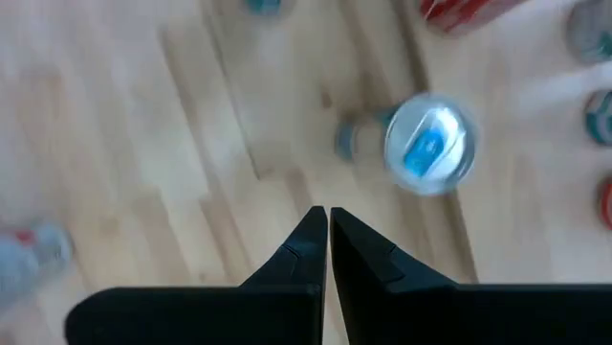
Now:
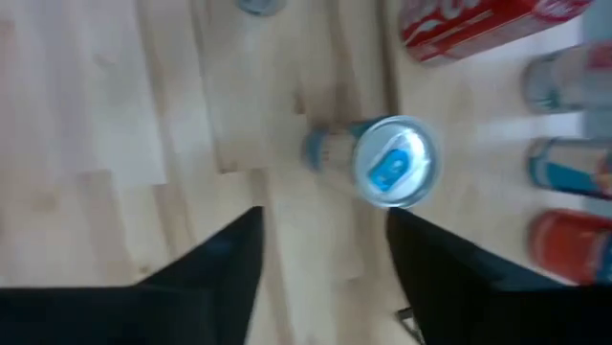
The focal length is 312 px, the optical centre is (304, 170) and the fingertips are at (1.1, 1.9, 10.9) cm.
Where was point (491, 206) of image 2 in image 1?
[548, 173]
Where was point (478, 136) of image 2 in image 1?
[522, 100]
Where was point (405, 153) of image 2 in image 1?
[437, 132]
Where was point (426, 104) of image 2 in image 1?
[457, 77]
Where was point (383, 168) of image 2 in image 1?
[417, 151]
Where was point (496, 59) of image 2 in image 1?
[532, 13]
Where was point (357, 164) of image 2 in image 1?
[388, 152]
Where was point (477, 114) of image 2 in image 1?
[517, 76]
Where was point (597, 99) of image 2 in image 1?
out of view
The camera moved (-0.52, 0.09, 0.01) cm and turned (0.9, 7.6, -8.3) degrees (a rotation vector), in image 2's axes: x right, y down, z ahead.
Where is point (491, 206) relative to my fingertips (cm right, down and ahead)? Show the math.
In image 1: (548, 173)
Lens distortion: small
Without the rotation = (548, 173) rotated by (-0.9, -7.6, 8.3) degrees = (485, 207)
Shift in x = 485 - 491 = -6 px, too small to triangulate
Depth ≈ 29.3 cm
Right of the camera = (x - centre x) * depth / focal length = (491 - 304) * 29.3 / 312 = 17.6 cm
Down from the camera = (y - centre y) * depth / focal length = (206 - 170) * 29.3 / 312 = 3.4 cm
From the fingertips = (right, down, depth) - fingertips = (17.6, 3.4, 29.3) - (1.1, 1.9, 10.9) = (16.5, 1.5, 18.4) cm
Between the fingers? no
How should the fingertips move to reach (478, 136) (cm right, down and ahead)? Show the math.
In image 1: (522, 100)
Lens distortion: small
Without the rotation = (522, 100) rotated by (-0.9, -7.6, 8.3) degrees = (472, 137)
Shift in x = 472 - 478 = -6 px, too small to triangulate
Depth ≈ 28.2 cm
Right of the camera ≈ 15.9 cm
Down from the camera ≈ -3.1 cm
From the fingertips = (right, down, depth) - fingertips = (15.9, -3.1, 28.2) - (1.1, 1.9, 10.9) = (14.8, -5.0, 17.3) cm
Between the fingers? no
